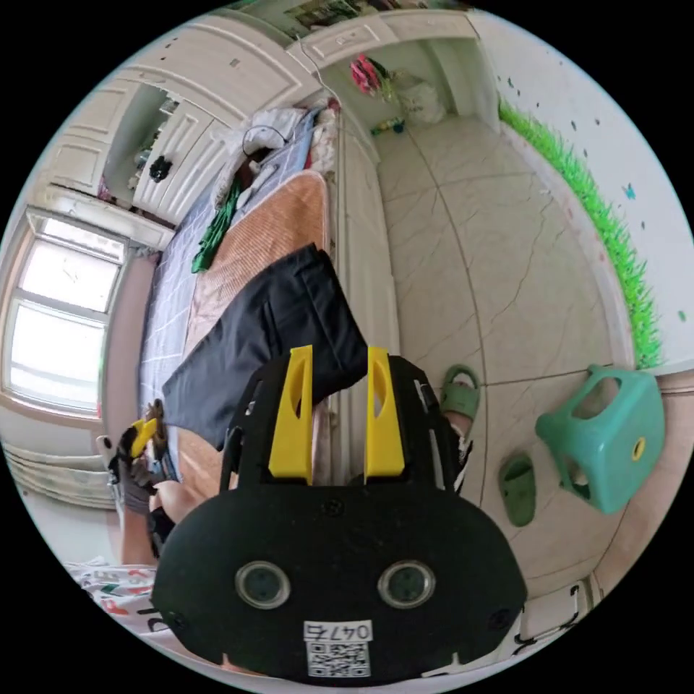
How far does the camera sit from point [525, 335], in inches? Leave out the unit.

30.2

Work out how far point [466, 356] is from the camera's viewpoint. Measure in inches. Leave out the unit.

35.3

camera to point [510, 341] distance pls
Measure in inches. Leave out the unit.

31.6

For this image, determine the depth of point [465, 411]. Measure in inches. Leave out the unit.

29.7

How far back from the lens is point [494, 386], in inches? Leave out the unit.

32.0

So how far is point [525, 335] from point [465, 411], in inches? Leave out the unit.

19.1

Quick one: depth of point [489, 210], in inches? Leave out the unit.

35.3

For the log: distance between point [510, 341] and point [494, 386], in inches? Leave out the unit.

9.0

